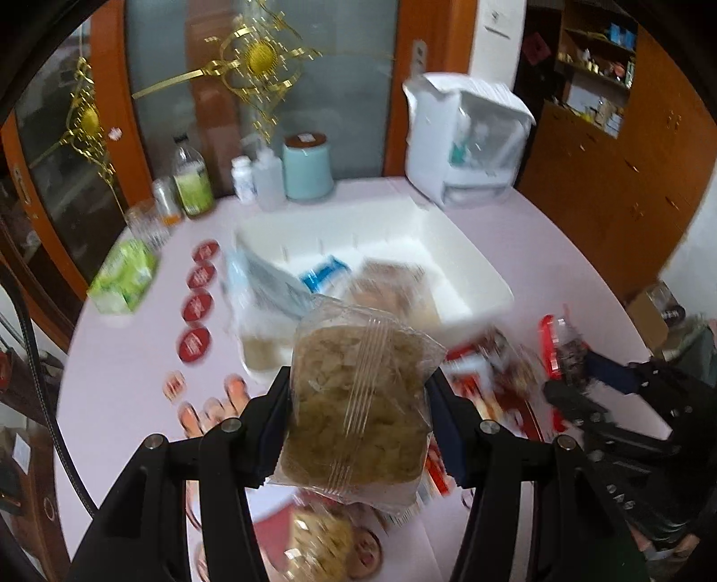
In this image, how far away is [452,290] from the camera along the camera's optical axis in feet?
1.353

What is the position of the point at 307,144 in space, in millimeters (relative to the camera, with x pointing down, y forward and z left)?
(-316, 477, 96)

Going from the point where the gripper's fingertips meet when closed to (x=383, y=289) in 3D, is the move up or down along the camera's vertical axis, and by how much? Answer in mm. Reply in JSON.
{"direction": "up", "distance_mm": 52}

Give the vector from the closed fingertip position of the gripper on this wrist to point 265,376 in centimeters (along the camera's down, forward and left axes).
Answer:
(2.9, 9.6, 7.8)

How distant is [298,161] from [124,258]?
0.385 metres

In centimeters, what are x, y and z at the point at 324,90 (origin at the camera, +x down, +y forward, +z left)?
(-47.2, 47.4, 7.1)

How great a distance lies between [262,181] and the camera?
49.2cm

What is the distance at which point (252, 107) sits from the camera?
0.458 m

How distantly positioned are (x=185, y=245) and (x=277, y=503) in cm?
48.2

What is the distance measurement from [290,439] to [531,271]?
0.538 meters

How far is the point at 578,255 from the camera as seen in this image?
520mm

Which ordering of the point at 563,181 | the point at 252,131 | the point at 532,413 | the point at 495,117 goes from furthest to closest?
1. the point at 563,181
2. the point at 252,131
3. the point at 495,117
4. the point at 532,413

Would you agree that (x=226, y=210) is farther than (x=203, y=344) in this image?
Yes

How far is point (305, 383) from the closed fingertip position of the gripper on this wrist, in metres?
0.040

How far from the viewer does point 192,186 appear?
17.98 inches

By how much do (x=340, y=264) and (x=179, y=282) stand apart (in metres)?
0.281

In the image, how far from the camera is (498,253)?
488 millimetres

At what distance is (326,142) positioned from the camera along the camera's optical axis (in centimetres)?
49.4

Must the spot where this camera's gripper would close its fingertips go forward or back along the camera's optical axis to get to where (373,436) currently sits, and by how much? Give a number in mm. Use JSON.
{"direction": "back", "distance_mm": 39}

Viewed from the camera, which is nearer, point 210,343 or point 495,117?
point 210,343

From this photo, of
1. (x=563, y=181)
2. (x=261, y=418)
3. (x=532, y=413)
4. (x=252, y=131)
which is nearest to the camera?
(x=261, y=418)

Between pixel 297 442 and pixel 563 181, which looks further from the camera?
pixel 563 181

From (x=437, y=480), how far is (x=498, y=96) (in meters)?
0.667

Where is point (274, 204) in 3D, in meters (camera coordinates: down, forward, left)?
(-0.208, 0.537, 0.172)

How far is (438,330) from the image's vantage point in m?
0.273

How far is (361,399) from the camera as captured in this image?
0.308 feet

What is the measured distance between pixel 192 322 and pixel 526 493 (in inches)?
19.88
